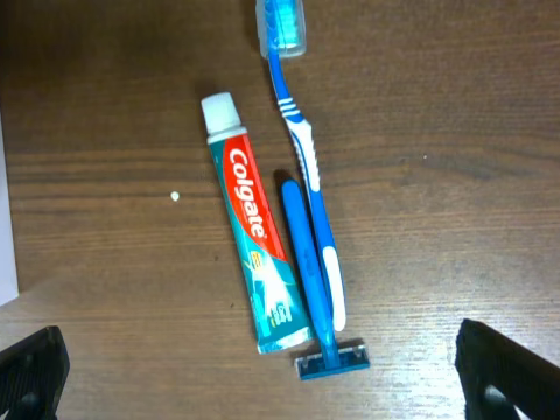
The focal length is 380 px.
Measure the gap from the fingertips to the toothpaste tube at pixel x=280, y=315. I need it in centimetres. A rough figure will do.
=> 12 cm
Measure the gap from the fingertips to the blue razor at pixel x=337, y=361. I need it in centimetres. A rough figure will do.
=> 14 cm
Measure the gap from the fingertips to the toothbrush at pixel x=278, y=46. I need it in centimetres. A rough figure will do.
=> 15 cm
